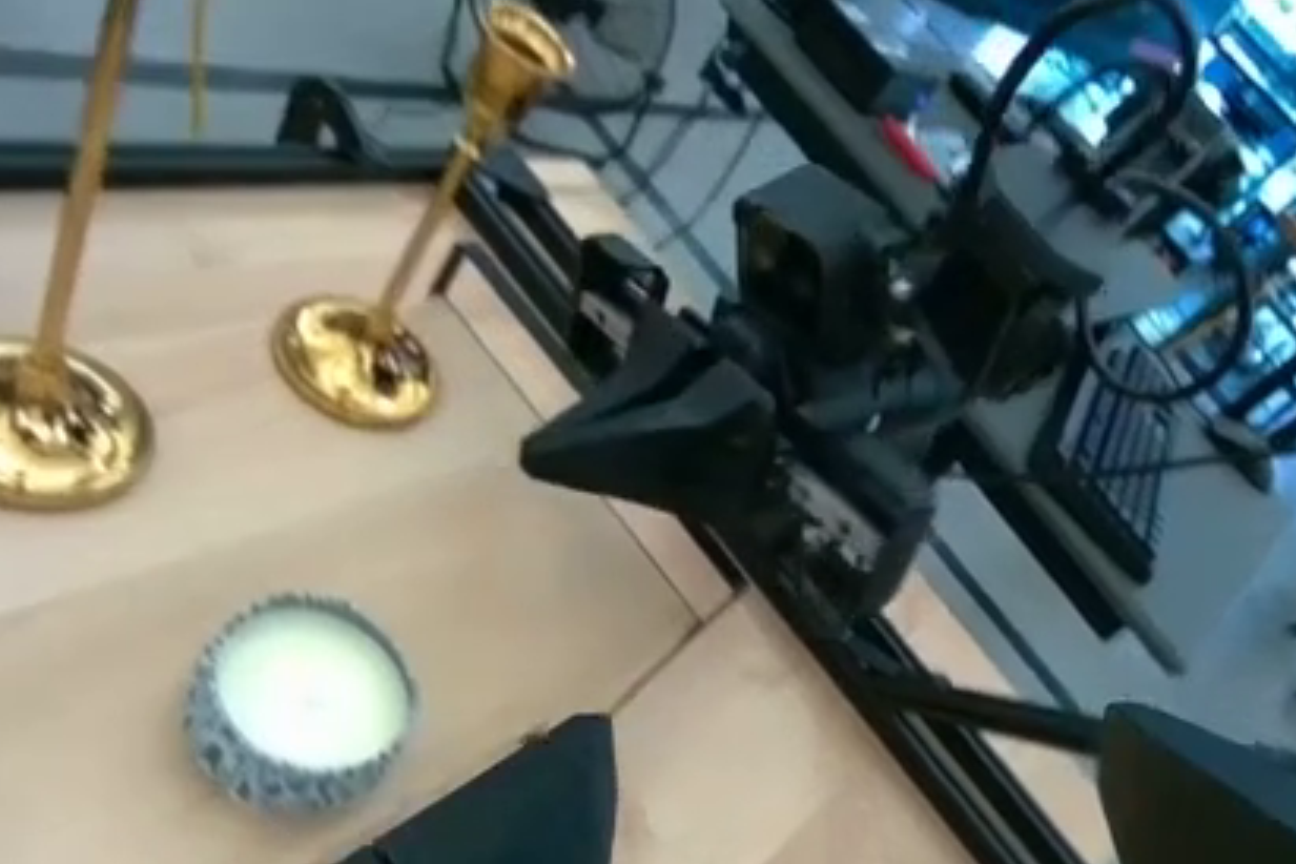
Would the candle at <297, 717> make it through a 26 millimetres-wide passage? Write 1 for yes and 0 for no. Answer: 0
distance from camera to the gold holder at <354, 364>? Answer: 404 millimetres
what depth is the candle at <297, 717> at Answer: 287 millimetres
